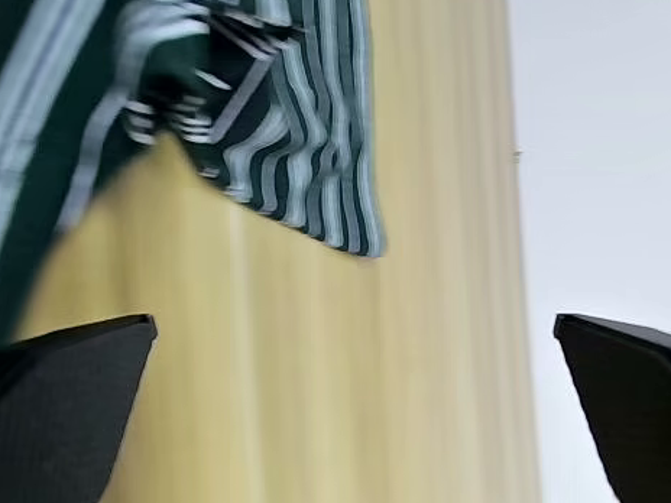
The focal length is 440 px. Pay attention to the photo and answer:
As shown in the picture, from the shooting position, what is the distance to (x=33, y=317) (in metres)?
0.124

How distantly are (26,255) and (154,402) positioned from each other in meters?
0.060

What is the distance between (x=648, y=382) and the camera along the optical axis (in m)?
0.064

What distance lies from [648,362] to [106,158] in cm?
15.4

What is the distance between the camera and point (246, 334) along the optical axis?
0.614 ft

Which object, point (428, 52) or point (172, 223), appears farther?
point (428, 52)

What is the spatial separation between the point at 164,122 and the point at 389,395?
21.0 cm

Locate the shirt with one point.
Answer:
(41,55)

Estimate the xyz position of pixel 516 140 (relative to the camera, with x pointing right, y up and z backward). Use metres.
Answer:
(0.291, 0.177, -0.705)

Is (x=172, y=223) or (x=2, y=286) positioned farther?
(x=172, y=223)

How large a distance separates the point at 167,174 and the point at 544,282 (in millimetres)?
634

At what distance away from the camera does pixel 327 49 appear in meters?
0.265

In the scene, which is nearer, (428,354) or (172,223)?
(172,223)

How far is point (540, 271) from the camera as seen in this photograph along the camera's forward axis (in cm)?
66.9

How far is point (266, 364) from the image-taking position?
19.5 cm

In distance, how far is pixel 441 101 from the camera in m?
0.437

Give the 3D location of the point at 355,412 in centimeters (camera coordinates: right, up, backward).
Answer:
(1.1, -9.4, -24.9)

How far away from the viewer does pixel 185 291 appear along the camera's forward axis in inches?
6.51
